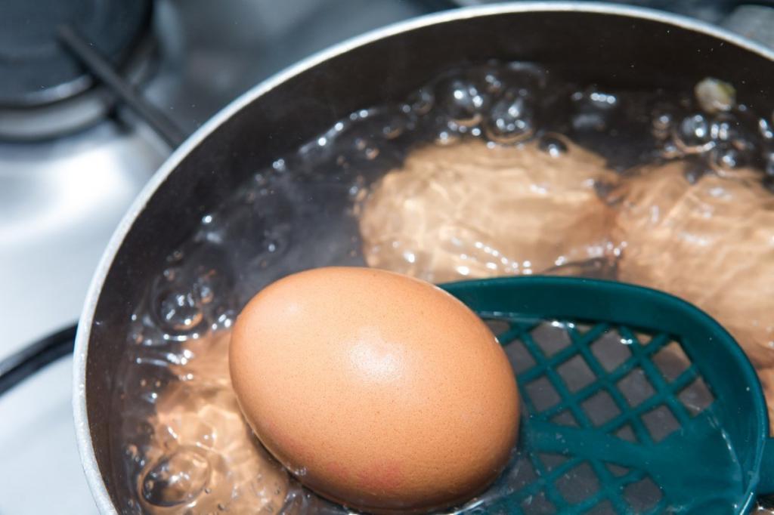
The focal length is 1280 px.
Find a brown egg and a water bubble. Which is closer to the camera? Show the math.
Brown egg: at (376, 388), depth ≈ 23.3 cm
Water bubble: at (175, 478), depth ≈ 26.3 cm
Comparison: 23.3 < 26.3
Answer: brown egg
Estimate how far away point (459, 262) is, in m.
0.287
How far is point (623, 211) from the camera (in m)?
0.291
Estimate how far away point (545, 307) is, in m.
0.274
